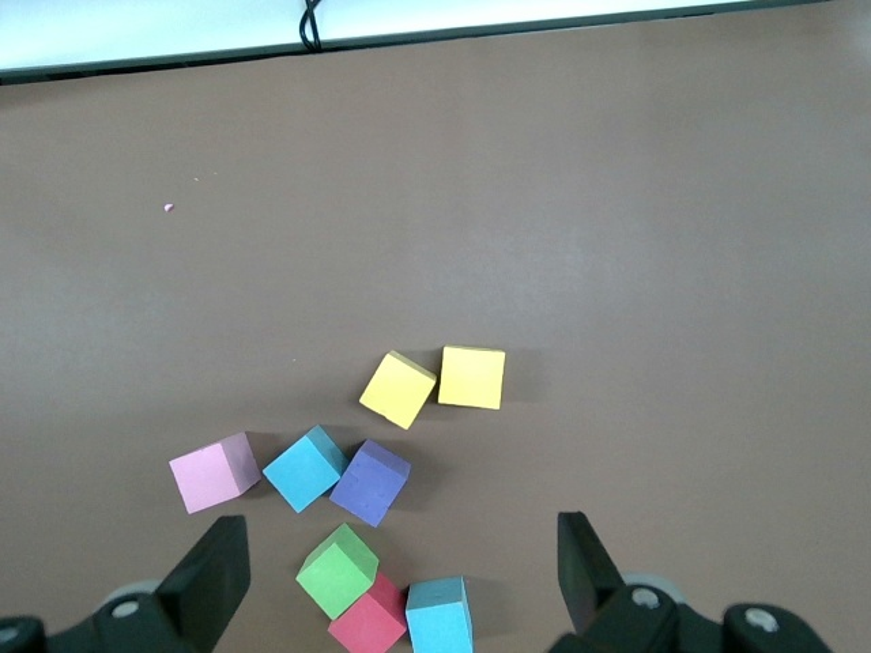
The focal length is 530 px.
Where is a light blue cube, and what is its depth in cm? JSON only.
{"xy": [313, 465], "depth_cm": 54.8}
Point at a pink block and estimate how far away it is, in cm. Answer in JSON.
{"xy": [215, 472], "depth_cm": 54.3}
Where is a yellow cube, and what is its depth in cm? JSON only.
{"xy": [400, 387], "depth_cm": 54.3}
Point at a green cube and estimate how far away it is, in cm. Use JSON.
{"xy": [336, 574], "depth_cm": 55.0}
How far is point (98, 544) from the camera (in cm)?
61.4
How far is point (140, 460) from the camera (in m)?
0.614
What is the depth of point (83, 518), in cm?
61.5
